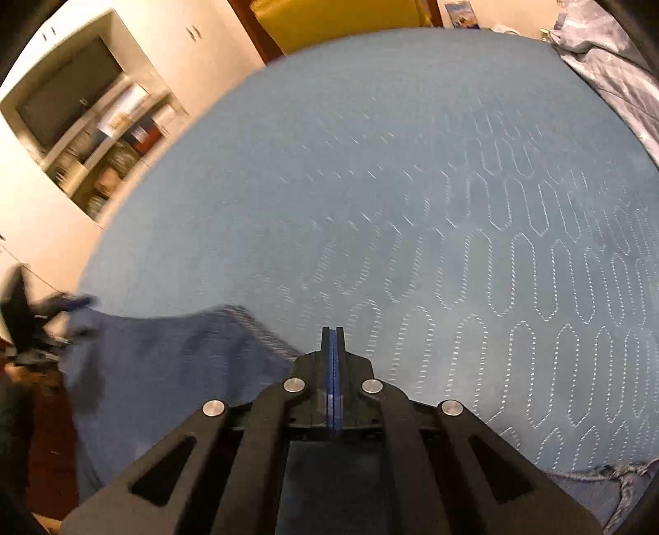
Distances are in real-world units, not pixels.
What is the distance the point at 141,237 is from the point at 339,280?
41.6 centimetres

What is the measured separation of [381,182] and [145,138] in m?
1.837

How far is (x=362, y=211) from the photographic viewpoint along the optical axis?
0.219 meters

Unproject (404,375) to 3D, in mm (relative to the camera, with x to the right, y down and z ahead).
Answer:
(44, 63, 141)

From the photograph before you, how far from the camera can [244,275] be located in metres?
0.228

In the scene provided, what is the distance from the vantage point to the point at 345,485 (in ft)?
0.362

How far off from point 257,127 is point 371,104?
0.233 m

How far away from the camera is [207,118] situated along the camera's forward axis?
695 mm

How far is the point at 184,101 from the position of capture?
52.95 inches

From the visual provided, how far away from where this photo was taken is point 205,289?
237 millimetres

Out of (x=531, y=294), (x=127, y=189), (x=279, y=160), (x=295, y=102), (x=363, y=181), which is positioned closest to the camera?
(x=531, y=294)

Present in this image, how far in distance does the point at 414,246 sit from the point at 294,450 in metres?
0.166

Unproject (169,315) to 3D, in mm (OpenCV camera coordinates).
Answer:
(-180, 49, 237)

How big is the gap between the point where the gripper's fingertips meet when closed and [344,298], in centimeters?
5.7

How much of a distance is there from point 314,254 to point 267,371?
10.1cm

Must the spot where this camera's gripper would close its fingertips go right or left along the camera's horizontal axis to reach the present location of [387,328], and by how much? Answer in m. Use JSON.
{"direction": "right", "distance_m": 0.035}

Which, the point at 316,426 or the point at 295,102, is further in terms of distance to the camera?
the point at 295,102

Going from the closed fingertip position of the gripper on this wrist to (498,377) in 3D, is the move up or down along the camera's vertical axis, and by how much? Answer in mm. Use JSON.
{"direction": "down", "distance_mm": 27}

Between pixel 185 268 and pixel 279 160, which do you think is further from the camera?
pixel 279 160

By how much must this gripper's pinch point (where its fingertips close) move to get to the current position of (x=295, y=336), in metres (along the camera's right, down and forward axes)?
(-0.028, 0.010, 0.050)

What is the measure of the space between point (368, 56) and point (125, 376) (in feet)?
2.835

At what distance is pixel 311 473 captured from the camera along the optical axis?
0.120 m

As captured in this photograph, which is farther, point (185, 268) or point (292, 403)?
point (185, 268)

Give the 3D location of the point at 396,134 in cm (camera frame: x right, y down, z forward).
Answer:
(7.7, -16.4, 26.3)

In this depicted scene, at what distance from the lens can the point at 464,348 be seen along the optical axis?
0.137 meters

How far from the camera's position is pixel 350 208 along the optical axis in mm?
225

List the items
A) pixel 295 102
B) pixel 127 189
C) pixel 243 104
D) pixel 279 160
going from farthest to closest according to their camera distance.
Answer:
pixel 127 189 > pixel 243 104 > pixel 295 102 > pixel 279 160
